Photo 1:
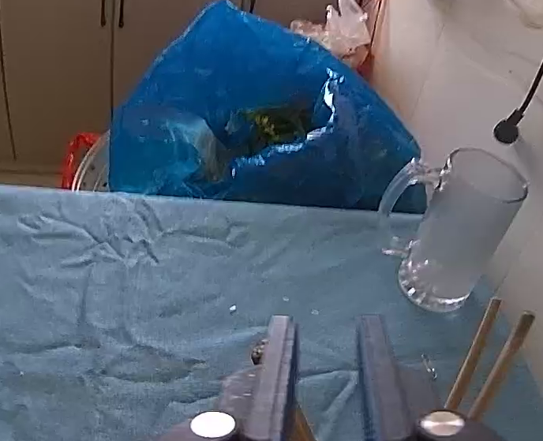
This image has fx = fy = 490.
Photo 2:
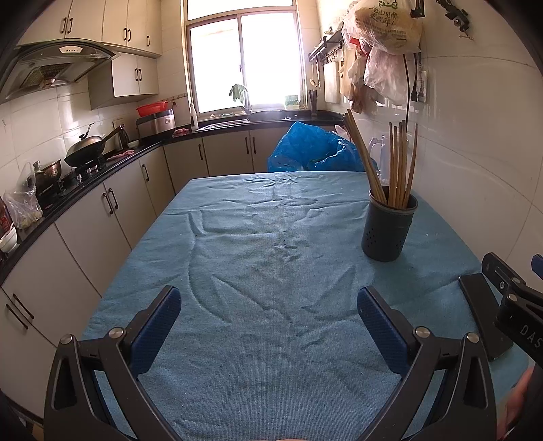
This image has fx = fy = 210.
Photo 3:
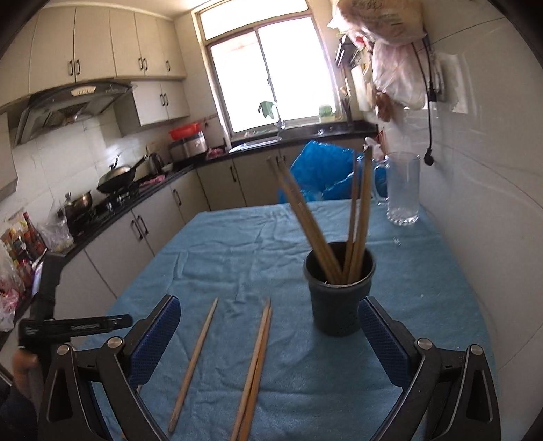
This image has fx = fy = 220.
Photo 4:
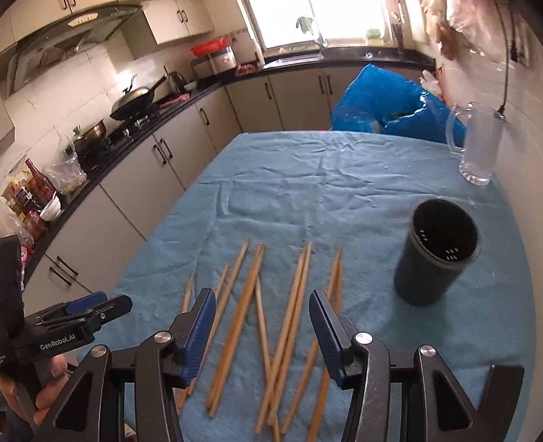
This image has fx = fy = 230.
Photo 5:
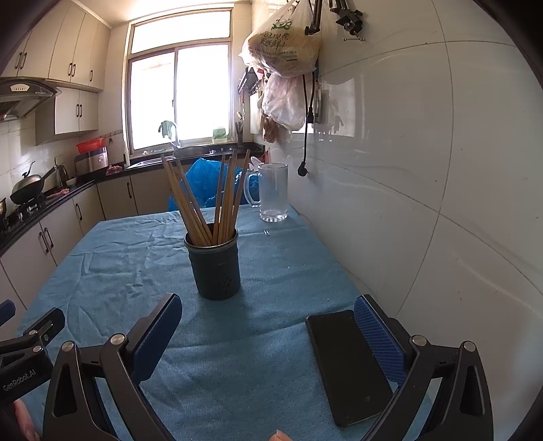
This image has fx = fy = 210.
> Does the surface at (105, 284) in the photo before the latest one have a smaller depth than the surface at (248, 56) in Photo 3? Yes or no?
Yes.
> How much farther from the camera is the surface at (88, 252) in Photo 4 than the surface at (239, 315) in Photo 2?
48.8 centimetres.
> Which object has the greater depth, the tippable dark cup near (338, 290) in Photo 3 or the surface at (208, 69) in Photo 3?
The surface at (208, 69) in Photo 3.
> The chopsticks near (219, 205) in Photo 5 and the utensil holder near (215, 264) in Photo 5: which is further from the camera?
The chopsticks.
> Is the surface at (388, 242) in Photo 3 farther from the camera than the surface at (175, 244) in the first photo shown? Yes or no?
No.
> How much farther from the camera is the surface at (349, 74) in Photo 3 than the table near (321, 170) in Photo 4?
94.1 centimetres.
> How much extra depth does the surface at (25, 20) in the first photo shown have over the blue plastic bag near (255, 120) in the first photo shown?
41.2 centimetres.
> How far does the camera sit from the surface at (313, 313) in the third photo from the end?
25.5 centimetres.
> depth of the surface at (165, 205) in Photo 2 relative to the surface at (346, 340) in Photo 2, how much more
135.5 centimetres.
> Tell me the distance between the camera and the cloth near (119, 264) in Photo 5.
38.0 centimetres.
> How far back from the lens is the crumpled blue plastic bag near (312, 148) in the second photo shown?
86.5 centimetres.
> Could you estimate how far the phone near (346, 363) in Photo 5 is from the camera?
20.1 centimetres.
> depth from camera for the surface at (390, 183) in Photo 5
36.3 centimetres.
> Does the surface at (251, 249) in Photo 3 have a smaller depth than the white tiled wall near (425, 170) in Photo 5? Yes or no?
No.
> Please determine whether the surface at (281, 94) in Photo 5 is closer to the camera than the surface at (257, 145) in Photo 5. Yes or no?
Yes.
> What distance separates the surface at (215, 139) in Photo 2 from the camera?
144.9 centimetres.
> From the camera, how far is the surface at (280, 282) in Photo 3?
35.6 centimetres.
